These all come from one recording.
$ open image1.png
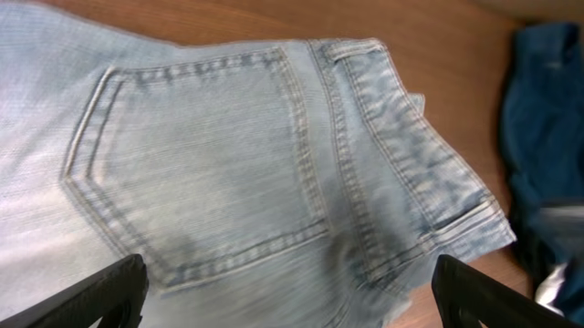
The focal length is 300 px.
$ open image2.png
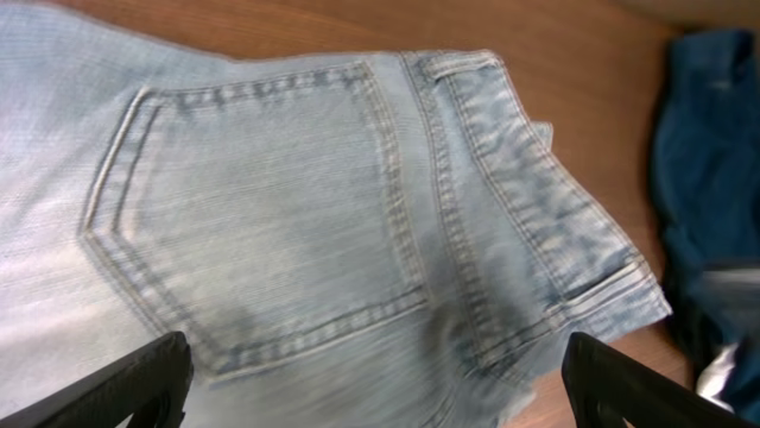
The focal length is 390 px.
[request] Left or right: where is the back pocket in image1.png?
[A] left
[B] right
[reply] A
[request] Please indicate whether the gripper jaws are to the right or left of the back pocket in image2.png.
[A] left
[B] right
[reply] B
